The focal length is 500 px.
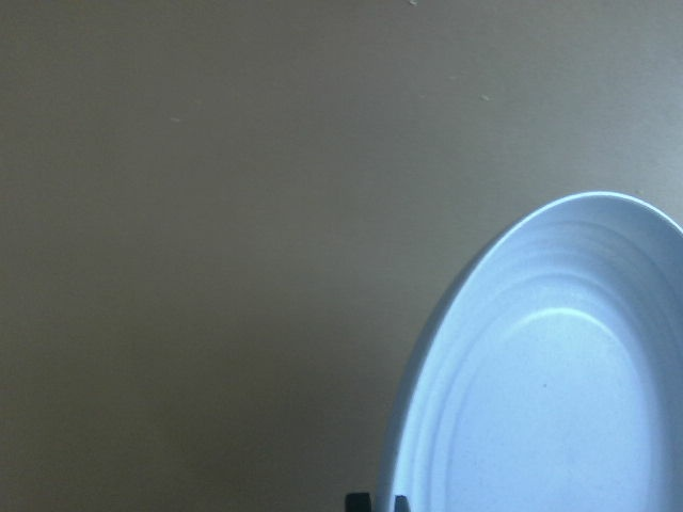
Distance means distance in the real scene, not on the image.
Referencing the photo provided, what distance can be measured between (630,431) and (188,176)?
0.235 m

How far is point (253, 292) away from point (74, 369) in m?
0.086

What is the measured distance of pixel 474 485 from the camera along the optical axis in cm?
18.3

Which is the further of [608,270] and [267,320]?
[267,320]

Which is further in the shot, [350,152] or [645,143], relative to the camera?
[645,143]

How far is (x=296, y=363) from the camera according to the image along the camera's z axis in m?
0.248

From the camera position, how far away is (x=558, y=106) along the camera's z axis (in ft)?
0.989

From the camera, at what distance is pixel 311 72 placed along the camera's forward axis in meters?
0.255

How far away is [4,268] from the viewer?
8.40 inches

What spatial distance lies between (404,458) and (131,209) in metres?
0.162

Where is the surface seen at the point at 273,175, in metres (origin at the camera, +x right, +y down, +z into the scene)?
(-0.034, -0.042, 0.248)

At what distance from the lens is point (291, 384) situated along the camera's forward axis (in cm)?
24.8

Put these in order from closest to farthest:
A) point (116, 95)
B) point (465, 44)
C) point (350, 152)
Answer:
point (116, 95)
point (350, 152)
point (465, 44)

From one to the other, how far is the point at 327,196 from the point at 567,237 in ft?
0.379

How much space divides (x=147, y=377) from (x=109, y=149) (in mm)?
106

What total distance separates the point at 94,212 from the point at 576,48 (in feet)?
0.957

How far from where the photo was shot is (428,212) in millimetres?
272

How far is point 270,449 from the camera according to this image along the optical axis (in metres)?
0.245

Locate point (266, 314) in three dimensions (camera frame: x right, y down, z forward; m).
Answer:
(-0.037, 0.027, 0.244)

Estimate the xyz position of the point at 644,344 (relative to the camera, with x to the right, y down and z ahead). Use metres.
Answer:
(0.137, 0.038, 0.224)

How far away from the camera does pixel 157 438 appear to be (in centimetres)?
23.1

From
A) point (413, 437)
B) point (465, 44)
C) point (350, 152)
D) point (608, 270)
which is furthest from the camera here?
point (465, 44)
